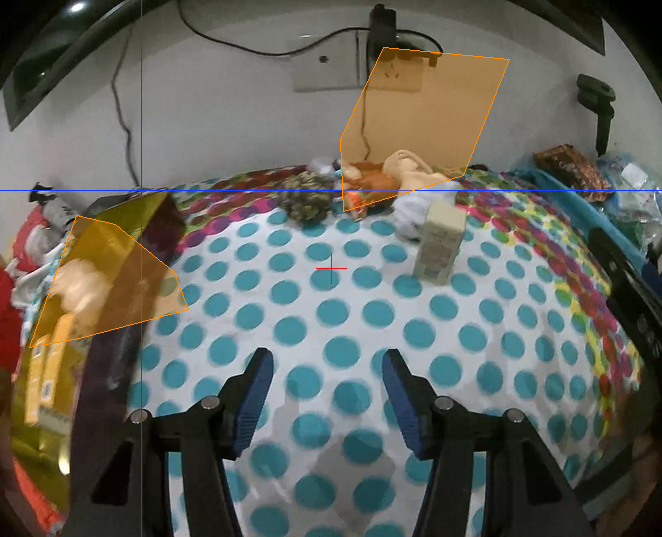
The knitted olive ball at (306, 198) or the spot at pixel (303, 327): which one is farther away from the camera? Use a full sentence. For the knitted olive ball at (306, 198) versus the spot at pixel (303, 327), the deeper object is the knitted olive ball at (306, 198).
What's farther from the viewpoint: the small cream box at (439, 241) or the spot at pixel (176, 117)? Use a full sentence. Comparing the spot at pixel (176, 117) and the small cream box at (439, 241), the more distant object is the spot at pixel (176, 117).
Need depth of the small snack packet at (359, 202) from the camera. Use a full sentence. The image puts the small snack packet at (359, 202) at a depth of 239 mm.
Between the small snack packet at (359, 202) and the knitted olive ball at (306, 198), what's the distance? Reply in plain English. Straight-line distance, the small snack packet at (359, 202) to the knitted olive ball at (306, 198): 53 mm.
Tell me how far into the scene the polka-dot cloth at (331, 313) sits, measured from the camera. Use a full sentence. The depth of the polka-dot cloth at (331, 313) is 186 mm.
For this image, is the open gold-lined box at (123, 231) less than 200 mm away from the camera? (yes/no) No
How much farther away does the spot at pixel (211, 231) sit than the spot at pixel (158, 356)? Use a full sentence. Taking the spot at pixel (158, 356) as the reference, the spot at pixel (211, 231) is farther away by 93 mm.
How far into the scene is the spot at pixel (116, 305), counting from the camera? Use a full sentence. The estimated depth of the spot at pixel (116, 305) from the camera is 147 mm.
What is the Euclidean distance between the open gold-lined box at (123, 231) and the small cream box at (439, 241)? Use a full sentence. The distance separating the open gold-lined box at (123, 231) and the small cream box at (439, 241) is roughly 382 mm.
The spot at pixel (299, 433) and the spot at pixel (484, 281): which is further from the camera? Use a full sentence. Between the spot at pixel (299, 433) and the spot at pixel (484, 281), the more distant from the lens is the spot at pixel (484, 281).
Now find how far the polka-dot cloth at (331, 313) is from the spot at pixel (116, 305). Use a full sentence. The distance from the spot at pixel (116, 305) to the polka-dot cloth at (331, 313) is 171 mm.
